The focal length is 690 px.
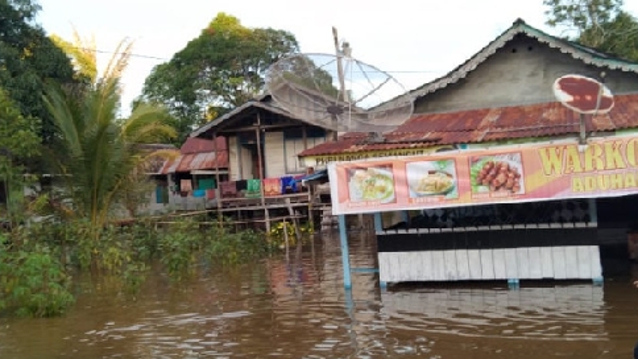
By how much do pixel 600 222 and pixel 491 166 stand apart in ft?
20.9

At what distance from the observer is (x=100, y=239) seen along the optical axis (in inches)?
661

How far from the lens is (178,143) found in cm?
3992

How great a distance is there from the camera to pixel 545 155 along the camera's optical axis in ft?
32.5

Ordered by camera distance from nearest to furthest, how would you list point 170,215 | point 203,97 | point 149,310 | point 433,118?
point 149,310 → point 433,118 → point 170,215 → point 203,97

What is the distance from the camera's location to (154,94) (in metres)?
39.3

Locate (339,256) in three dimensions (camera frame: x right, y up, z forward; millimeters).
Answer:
(546, -2053, 18216)

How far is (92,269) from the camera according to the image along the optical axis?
1687cm

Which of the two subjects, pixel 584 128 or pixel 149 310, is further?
pixel 149 310

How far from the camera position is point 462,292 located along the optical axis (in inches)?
434

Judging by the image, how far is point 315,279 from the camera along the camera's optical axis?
1408cm

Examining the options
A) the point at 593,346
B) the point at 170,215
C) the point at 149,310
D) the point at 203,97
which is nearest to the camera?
the point at 593,346

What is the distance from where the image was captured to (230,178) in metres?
28.3

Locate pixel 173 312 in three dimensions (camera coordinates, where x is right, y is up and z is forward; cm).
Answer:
(-238, -217, 1129)

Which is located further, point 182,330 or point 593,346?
point 182,330

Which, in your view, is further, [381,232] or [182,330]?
[381,232]

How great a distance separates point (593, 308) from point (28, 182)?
537 inches

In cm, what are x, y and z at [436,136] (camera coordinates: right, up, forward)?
(199, 72, 1152)

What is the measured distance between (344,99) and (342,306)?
3222 millimetres

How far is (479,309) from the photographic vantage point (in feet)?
31.6

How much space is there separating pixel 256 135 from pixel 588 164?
1814 cm

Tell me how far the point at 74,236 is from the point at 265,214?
890 centimetres

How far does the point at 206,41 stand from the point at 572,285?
102 ft
